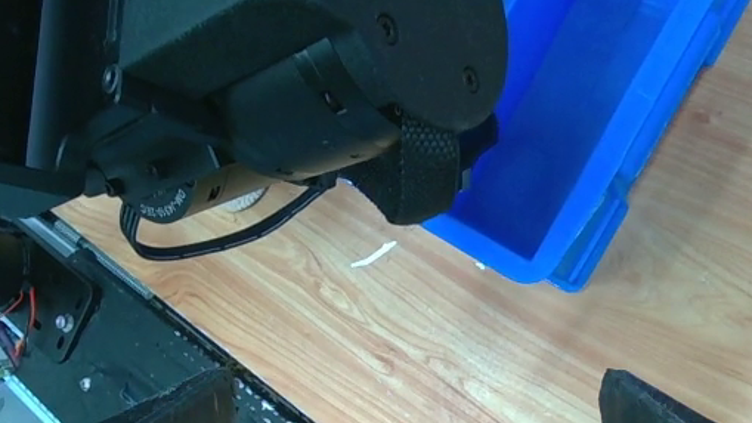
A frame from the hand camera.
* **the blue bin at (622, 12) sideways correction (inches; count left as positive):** -4.1
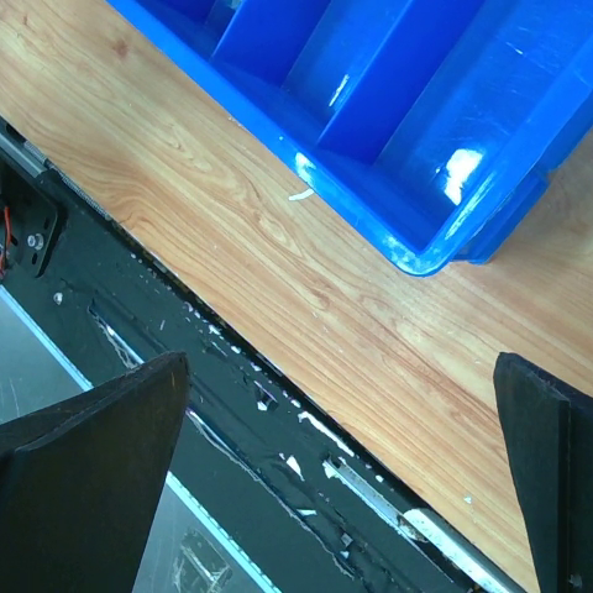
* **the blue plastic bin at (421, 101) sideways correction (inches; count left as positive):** -1.5
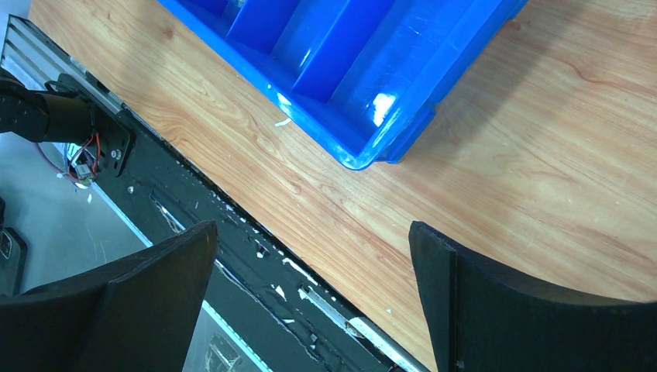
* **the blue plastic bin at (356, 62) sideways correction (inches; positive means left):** -1.3
